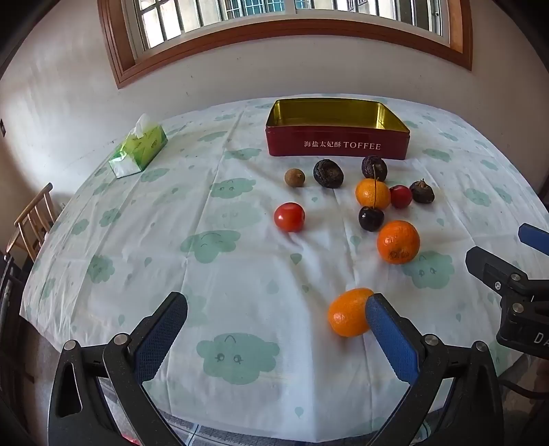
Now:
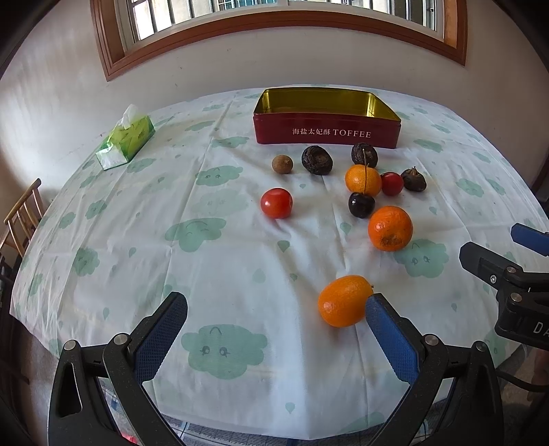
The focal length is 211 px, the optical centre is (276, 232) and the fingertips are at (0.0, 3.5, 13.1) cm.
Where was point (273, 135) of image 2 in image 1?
[285, 148]
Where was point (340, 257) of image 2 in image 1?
[349, 270]
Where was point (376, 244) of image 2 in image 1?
[385, 257]
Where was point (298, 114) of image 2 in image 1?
[309, 127]
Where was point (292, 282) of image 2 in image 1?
[303, 294]
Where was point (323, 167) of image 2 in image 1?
[334, 181]
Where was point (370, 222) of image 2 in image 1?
[379, 236]
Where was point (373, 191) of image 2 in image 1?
[382, 204]
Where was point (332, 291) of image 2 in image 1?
[342, 303]
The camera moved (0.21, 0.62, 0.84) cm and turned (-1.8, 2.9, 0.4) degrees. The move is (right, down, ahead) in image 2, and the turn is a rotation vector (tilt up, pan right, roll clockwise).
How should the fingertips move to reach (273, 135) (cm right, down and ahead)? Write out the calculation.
Match in image 1: (285, 148)
Lens distortion: small
With the camera's turn undone = (285, 148) rotated by (1.8, -2.9, -0.4) degrees = (274, 140)
Shift in y = 140 - 135 = 5 px, too small to triangulate
Depth ~ 29.8 cm
Right of the camera ~ -0.4 cm
Down from the camera ~ -14.7 cm
Offset = (right, down, depth) - fingertips = (-0.4, -14.7, 29.8) - (0.0, 3.5, 13.1) = (-0.4, -18.2, 16.7) cm
Between the fingers? no
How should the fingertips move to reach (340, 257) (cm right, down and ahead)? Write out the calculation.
Match in image 1: (349, 270)
Lens distortion: small
With the camera's turn undone = (349, 270) rotated by (1.8, -2.9, -0.4) degrees = (337, 262)
Shift in y = 262 - 257 = 5 px, too small to triangulate
Depth ~ 18.0 cm
Right of the camera ~ 5.6 cm
Down from the camera ~ 2.3 cm
Offset = (right, down, depth) - fingertips = (5.6, 2.3, 18.0) - (0.0, 3.5, 13.1) = (5.6, -1.2, 4.9) cm
Between the fingers? no
